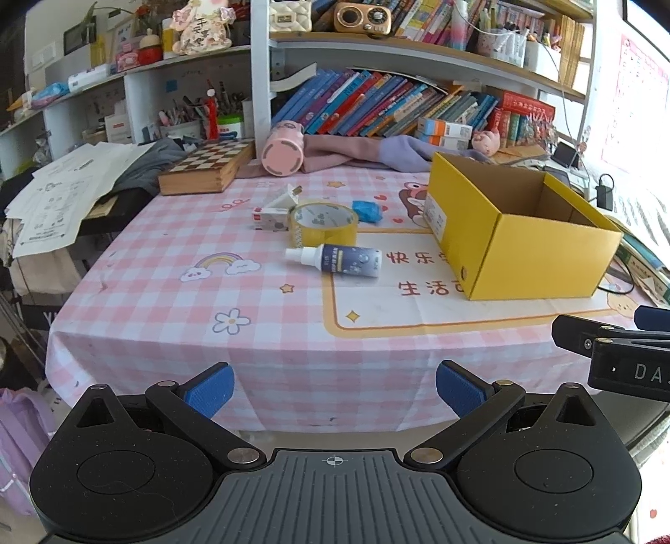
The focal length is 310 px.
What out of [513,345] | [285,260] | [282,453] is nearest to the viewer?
[282,453]

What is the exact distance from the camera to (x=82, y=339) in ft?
0.926

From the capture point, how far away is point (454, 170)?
37.4 cm

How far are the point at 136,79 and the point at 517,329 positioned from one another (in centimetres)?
108.0

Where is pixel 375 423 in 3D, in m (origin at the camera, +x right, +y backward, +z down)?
(0.052, -0.384, 0.177)

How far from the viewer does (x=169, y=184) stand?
0.548 meters

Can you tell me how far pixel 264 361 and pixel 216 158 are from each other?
499 millimetres

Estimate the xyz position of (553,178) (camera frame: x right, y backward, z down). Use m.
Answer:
(0.386, -0.434, -0.197)

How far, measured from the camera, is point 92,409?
6.9 cm

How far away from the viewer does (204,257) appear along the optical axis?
0.398 m

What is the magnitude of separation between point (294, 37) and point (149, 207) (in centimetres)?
50.7

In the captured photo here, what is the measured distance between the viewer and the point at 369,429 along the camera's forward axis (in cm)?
39.5

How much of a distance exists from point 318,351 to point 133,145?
0.736 metres

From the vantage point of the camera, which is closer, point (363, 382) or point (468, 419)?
point (468, 419)

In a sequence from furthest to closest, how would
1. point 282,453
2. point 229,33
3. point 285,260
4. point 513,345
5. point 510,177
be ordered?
point 229,33
point 510,177
point 285,260
point 513,345
point 282,453

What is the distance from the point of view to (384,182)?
2.051 feet

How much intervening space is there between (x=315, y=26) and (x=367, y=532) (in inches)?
34.02

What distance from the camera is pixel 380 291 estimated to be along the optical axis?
36.1 cm

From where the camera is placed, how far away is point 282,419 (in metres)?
0.365

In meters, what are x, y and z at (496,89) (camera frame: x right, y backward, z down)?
(0.495, -0.728, -0.617)

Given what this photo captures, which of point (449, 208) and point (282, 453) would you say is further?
point (449, 208)

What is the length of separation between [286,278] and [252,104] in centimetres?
52.8

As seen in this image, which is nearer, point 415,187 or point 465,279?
point 465,279
